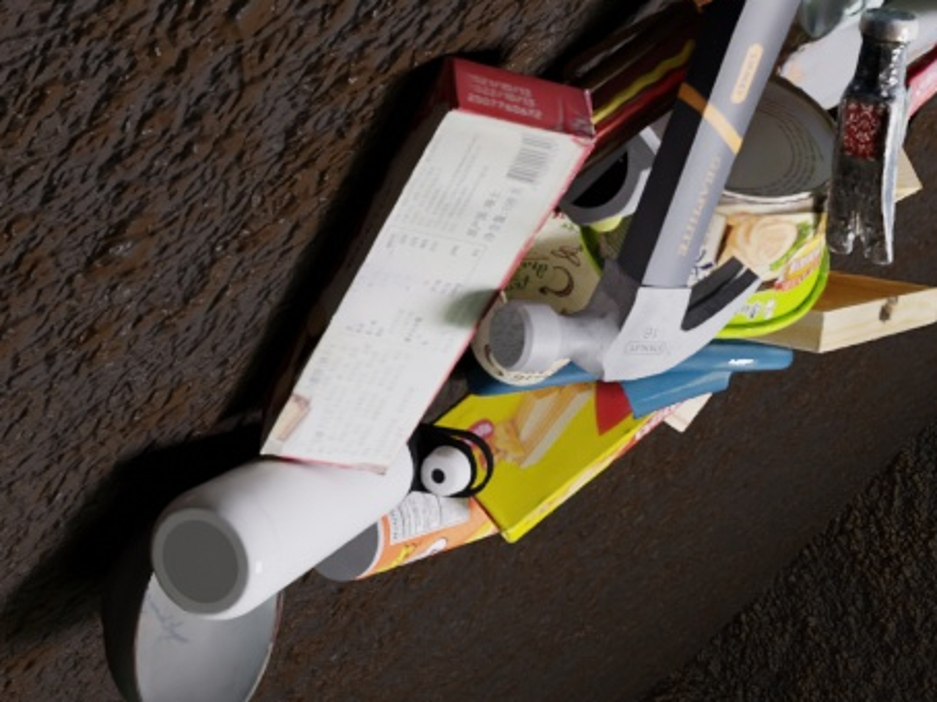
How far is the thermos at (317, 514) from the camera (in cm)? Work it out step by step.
Edges: (174, 605), (453, 447)
Real span across the line of sight ≈ 17.8 cm
Span in pixels = √((453 - 174)² + (605 - 447)²) = 321 px
Focal length ≈ 1890 px
Distance from the camera = focal length × real span / span in pixels = 1890 × 17.8 / 321 = 104.8 cm
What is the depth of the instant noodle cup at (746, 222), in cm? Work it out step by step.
Edges: (599, 259), (808, 95)
Real span across the line of sight ≈ 14.8 cm
Span in pixels = √((808 - 599)² + (259 - 95)²) = 266 px
Distance from the camera = focal length × real span / span in pixels = 1890 × 14.8 / 266 = 105.2 cm
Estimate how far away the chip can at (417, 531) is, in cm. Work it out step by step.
Edges: (315, 570), (483, 512)
Real span across the line of sight ≈ 12.2 cm
Span in pixels = √((483 - 315)² + (570 - 512)²) = 178 px
Distance from the camera = focal length × real span / span in pixels = 1890 × 12.2 / 178 = 129.5 cm
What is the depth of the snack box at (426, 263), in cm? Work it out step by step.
Edges: (534, 76), (328, 463)
Real span across the line of sight ≈ 21.7 cm
Span in pixels = √((534 - 328)² + (463 - 76)²) = 438 px
Distance from the camera = focal length × real span / span in pixels = 1890 × 21.7 / 438 = 93.6 cm
